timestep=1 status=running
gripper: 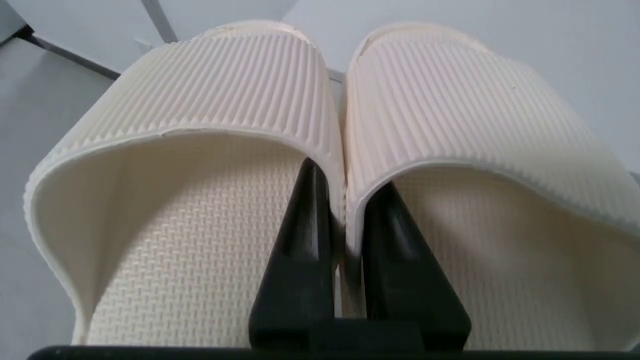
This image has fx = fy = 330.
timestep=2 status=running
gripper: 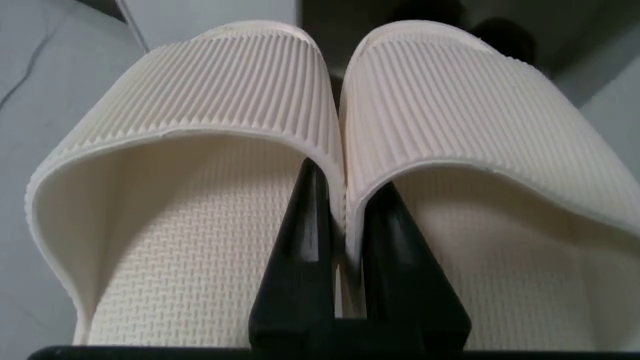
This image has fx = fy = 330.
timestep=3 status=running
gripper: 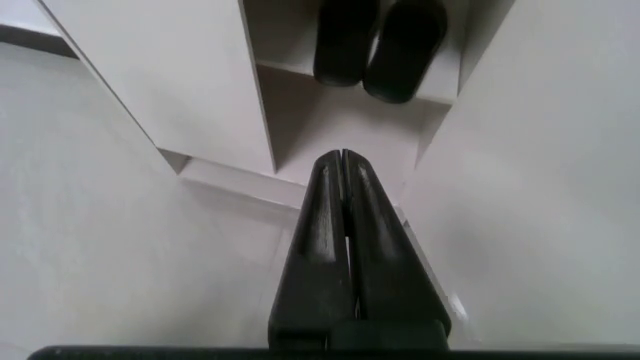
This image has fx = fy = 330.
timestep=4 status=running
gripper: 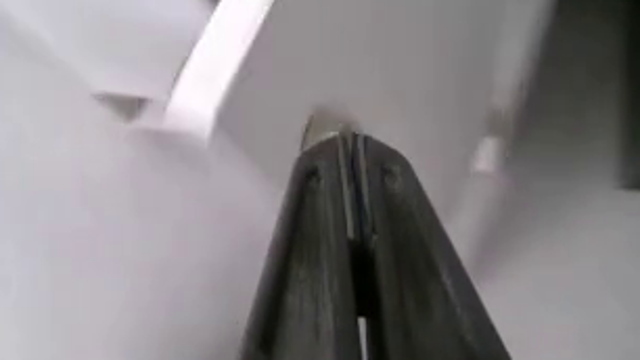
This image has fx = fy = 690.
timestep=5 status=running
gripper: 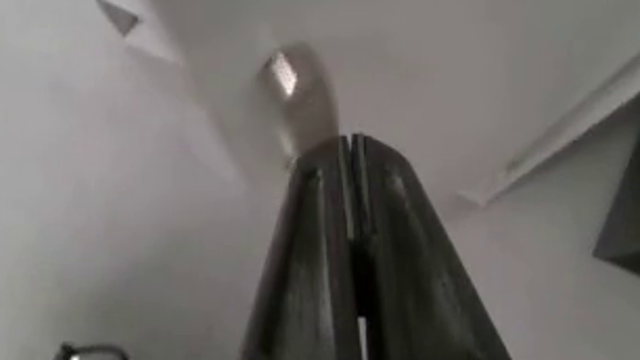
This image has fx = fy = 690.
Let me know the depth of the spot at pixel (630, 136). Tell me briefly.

About 0.890m.

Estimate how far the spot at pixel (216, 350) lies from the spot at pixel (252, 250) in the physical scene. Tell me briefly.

It's about 0.137m.

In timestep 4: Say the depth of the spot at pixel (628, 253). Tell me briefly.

Depth: 0.842m.

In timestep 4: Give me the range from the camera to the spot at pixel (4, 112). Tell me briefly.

The depth is 1.071m.

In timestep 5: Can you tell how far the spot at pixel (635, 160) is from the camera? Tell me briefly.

The camera is 0.869m from the spot at pixel (635, 160).

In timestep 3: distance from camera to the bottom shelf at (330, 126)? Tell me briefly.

Its depth is about 0.704m.

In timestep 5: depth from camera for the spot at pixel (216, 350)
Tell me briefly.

Close to 0.872m.

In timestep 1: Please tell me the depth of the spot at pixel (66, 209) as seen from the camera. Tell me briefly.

Estimated at 0.177m.

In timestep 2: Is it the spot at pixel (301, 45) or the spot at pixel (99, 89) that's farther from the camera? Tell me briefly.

The farther one is the spot at pixel (99, 89).

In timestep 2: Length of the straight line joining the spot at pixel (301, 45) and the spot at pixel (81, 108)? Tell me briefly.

Estimated: 0.922m.

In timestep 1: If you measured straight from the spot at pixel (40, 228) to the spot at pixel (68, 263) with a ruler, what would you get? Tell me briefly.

It comes to 0.023m.

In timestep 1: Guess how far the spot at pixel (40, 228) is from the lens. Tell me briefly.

That's 0.166m.

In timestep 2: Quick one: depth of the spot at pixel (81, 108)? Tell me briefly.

0.872m from the camera.

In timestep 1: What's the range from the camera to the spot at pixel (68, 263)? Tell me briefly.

Roughly 0.175m from the viewpoint.

